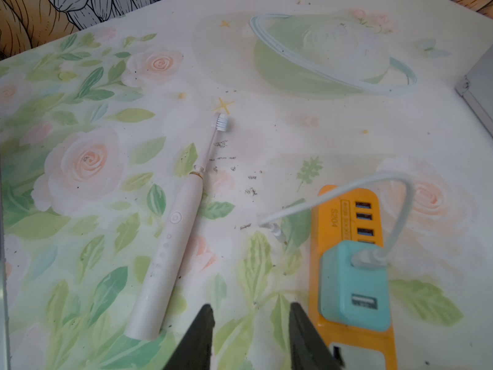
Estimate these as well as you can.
Would turning the camera right reduce the error in centring the teal adapter? Answer: yes
If the two were slid sideways, each keeping its distance from the camera, until they overlapped in the picture, which of the orange power strip or the teal adapter would be partly hidden? Answer: the orange power strip
Panning which way, left or right, would be a mistake if you want the orange power strip centred in the shot? Answer: left
After a horizontal flip of this photo, the gripper would be on which side of the teal adapter: left or right? Answer: right
Does the orange power strip fall short of being as far from the camera as the teal adapter? Answer: no
